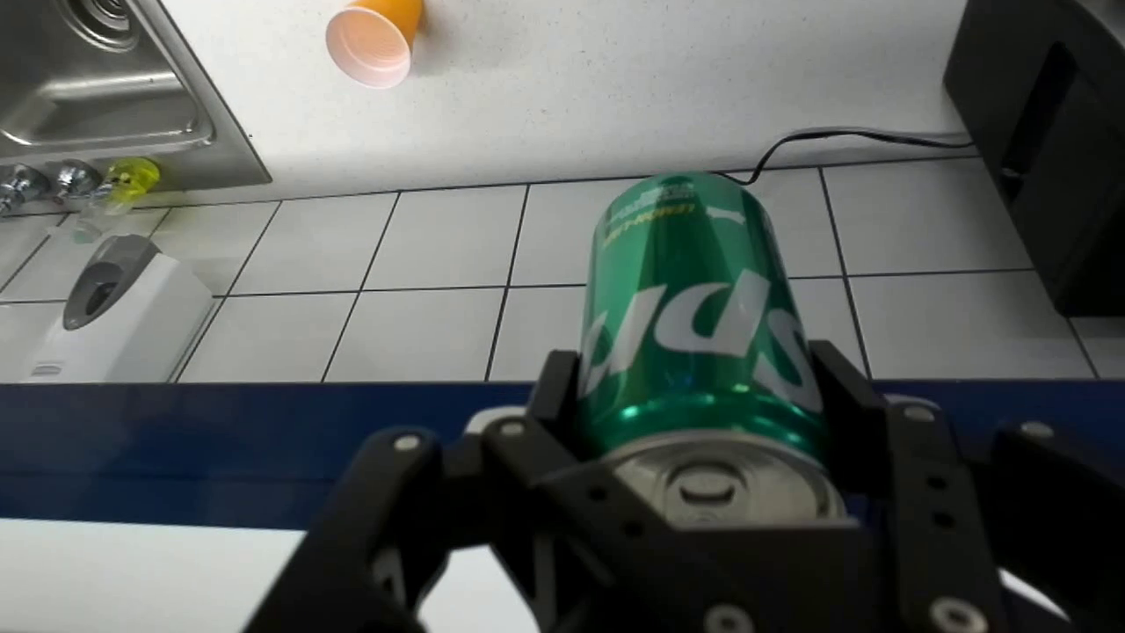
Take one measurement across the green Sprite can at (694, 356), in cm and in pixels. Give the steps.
Real size ~ 5.2 cm
Opposite edges: (579, 379), (804, 335)
Size in the image = sqrt((804 - 579)**2 + (379 - 335)**2) = 229 px
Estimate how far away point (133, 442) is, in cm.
30.7
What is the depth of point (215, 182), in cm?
102.9
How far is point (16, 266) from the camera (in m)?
0.99
